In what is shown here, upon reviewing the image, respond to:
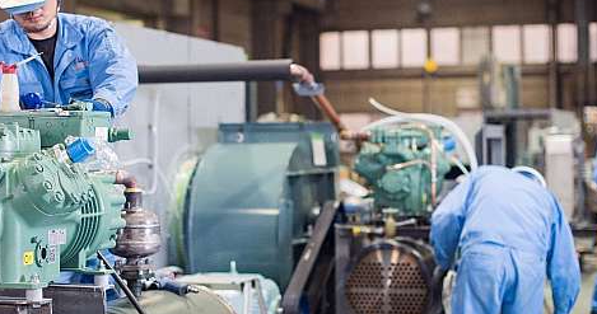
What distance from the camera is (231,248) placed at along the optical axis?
632cm

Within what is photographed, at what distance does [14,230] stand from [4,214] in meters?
0.04

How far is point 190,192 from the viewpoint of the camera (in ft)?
20.9

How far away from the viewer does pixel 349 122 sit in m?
18.5

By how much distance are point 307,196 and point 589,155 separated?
9.20 m

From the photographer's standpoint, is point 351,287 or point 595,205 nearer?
point 351,287

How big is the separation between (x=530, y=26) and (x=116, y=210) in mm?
15792

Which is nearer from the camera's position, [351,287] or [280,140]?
[351,287]

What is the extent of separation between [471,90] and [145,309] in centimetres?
1517

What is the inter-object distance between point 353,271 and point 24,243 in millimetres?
3170

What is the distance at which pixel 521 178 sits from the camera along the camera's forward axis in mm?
4542

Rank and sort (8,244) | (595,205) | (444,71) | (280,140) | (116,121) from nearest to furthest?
(8,244) → (116,121) → (280,140) → (595,205) → (444,71)

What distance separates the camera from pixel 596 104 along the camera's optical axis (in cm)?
1786

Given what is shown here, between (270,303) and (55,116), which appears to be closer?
(55,116)

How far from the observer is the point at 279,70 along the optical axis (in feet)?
17.9

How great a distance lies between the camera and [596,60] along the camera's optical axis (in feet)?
58.7

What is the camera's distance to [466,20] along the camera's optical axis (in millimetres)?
18226

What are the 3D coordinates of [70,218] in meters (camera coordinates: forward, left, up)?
(2.82, 0.56, -0.15)

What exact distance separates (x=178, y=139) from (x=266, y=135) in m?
0.68

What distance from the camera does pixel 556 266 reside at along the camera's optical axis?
4505 mm

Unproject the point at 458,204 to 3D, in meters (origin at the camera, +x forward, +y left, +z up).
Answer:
(4.54, -0.62, -0.18)

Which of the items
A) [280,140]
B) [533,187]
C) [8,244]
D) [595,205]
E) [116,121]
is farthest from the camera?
[595,205]

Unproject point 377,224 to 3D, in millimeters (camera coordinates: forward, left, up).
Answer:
(6046, -405, -347)
